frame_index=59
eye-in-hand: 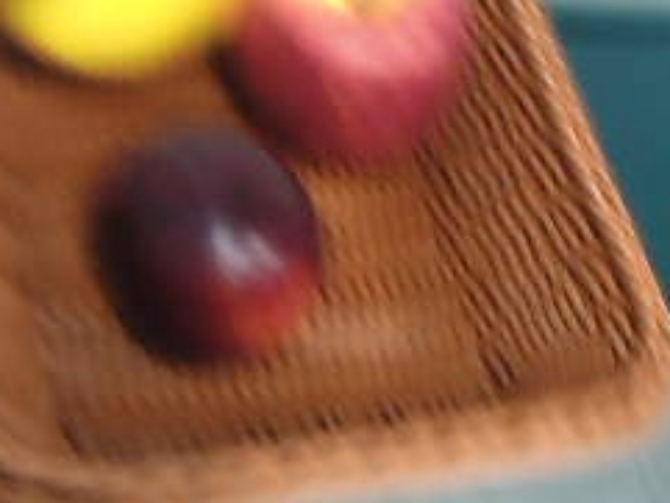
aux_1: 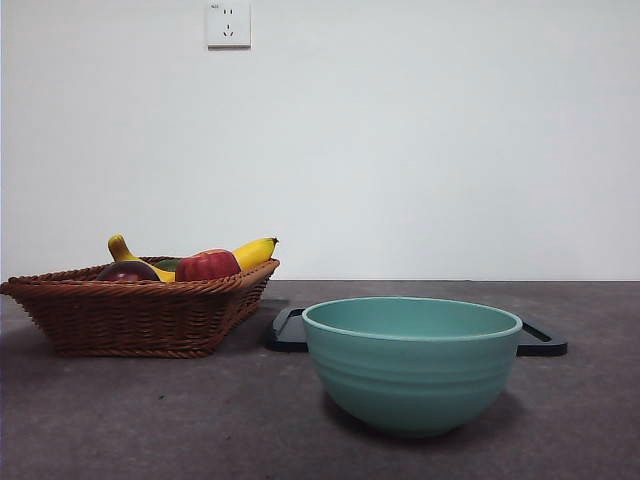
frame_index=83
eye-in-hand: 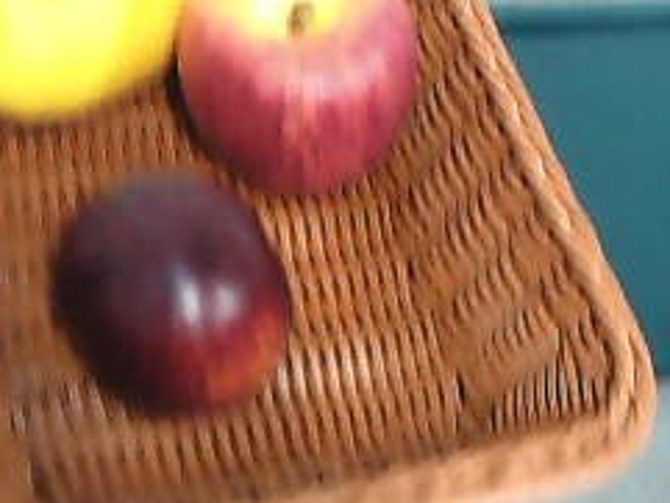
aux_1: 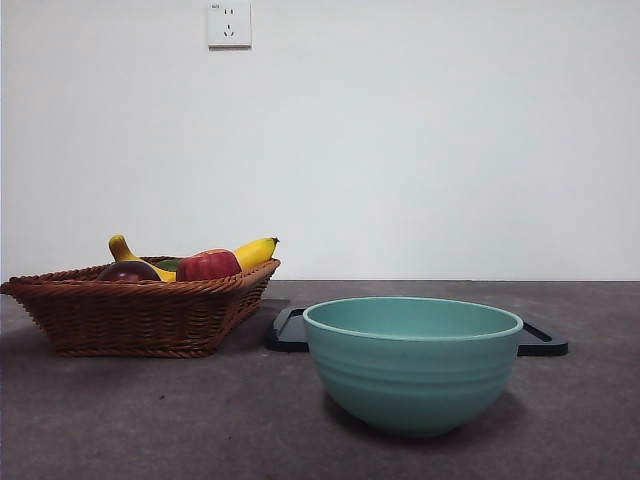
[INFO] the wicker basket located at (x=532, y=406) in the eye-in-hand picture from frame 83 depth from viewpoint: 368 mm
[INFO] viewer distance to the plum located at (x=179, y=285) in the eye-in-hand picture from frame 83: 313 mm
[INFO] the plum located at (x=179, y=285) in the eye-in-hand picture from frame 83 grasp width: 56 mm
